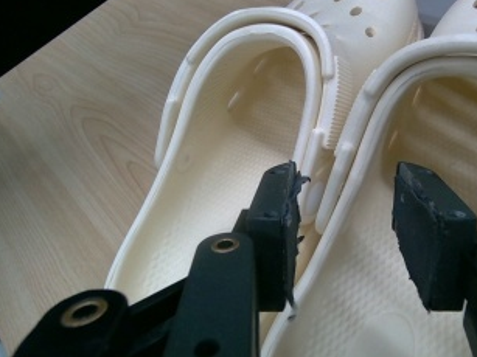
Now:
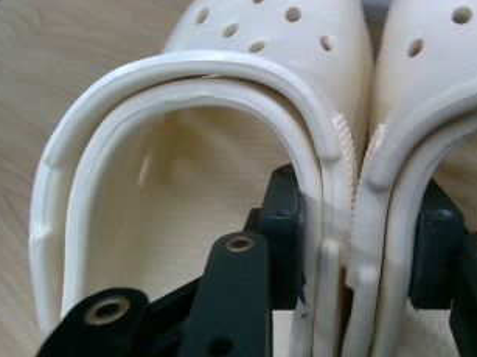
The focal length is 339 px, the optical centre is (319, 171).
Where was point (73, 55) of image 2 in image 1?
[161, 42]
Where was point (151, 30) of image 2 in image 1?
hidden
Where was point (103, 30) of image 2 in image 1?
[186, 26]
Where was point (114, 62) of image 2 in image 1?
hidden
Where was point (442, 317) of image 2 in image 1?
hidden
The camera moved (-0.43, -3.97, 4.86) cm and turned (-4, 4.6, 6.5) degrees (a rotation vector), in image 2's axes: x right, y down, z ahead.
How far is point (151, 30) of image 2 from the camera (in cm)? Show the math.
Same point in image 1: hidden, so can't triangulate
Estimated depth ~ 26.0 cm
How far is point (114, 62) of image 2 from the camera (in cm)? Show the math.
Same point in image 1: hidden, so can't triangulate
Estimated depth ~ 25.3 cm
